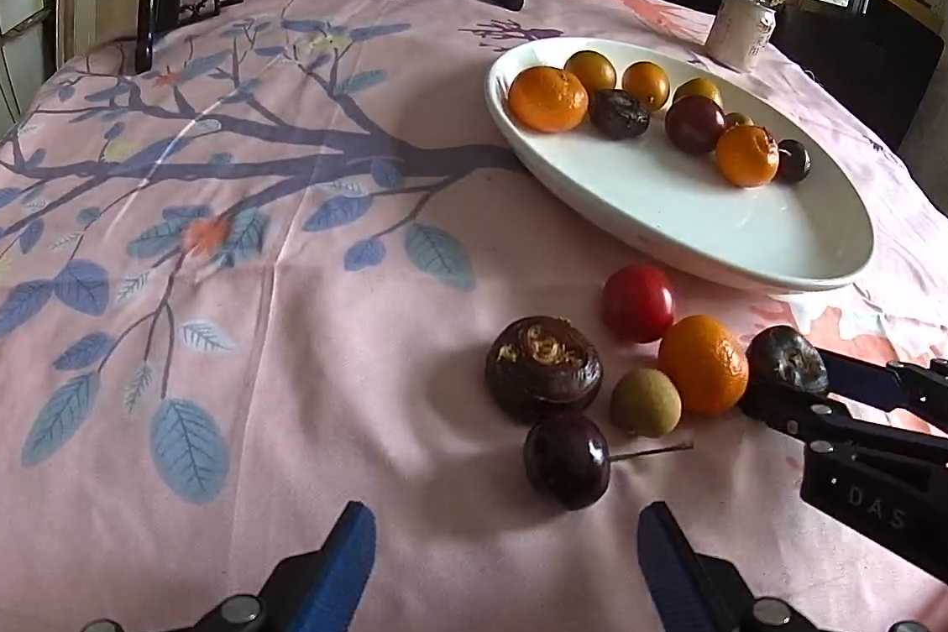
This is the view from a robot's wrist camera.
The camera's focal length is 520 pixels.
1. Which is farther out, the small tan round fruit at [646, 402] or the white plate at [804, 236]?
the white plate
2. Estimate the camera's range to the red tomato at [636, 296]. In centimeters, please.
around 19.4 cm
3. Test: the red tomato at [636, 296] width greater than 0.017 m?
yes
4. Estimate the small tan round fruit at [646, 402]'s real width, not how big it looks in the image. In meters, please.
around 0.025 m
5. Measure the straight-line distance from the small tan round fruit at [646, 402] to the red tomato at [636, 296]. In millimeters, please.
around 47 mm
